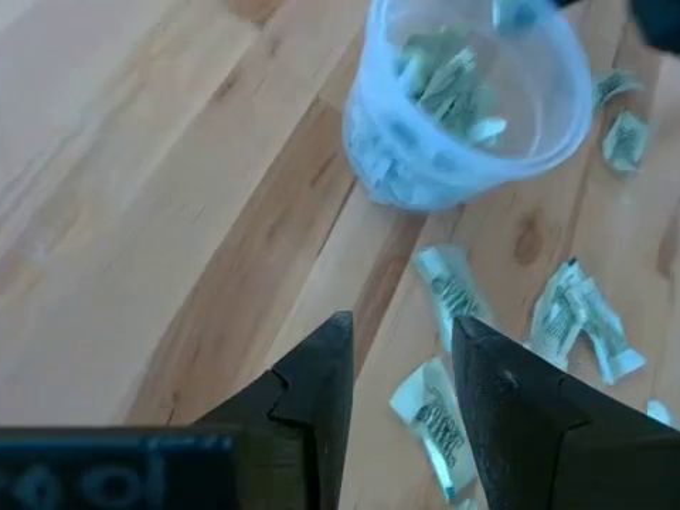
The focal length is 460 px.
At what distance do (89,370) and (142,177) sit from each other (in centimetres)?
8.8

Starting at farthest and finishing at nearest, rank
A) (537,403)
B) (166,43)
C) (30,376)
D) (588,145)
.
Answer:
1. (588,145)
2. (166,43)
3. (30,376)
4. (537,403)

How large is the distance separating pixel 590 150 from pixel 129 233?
0.29 metres

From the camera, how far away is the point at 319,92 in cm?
26.0

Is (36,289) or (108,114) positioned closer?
(36,289)

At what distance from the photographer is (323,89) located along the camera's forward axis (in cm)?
26.2

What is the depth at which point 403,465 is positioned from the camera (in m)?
0.21

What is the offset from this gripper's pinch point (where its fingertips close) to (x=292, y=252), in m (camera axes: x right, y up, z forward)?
(-0.040, 0.021, 0.121)

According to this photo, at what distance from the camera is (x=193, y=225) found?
8.65 inches

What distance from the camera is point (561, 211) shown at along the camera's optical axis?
0.29 metres

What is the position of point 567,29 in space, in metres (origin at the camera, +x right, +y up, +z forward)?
(0.104, 0.103, 0.203)

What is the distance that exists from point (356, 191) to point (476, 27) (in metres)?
0.10

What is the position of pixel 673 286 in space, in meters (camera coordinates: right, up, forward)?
(0.229, -0.022, 0.299)

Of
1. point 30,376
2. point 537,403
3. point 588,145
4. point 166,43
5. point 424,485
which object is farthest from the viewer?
point 588,145

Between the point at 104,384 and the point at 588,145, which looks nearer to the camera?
the point at 104,384

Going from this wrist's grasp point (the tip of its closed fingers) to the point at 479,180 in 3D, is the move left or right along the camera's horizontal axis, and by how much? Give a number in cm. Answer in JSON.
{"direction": "right", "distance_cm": 4.1}

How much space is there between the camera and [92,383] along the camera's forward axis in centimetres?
19.0

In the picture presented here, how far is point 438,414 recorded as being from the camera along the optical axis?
0.730 ft

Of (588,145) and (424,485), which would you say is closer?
(424,485)

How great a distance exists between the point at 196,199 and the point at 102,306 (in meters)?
0.06

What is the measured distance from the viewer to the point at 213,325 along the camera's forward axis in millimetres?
210

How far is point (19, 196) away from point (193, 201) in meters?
0.07

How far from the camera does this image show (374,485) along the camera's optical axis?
0.21 meters

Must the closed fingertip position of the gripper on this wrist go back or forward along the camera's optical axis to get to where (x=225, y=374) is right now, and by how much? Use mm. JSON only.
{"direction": "forward", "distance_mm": 97}

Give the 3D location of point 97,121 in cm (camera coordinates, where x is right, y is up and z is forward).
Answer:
(-11.3, 6.3, 22.1)

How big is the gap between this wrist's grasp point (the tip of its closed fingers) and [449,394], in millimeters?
137

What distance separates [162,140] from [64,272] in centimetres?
7.5
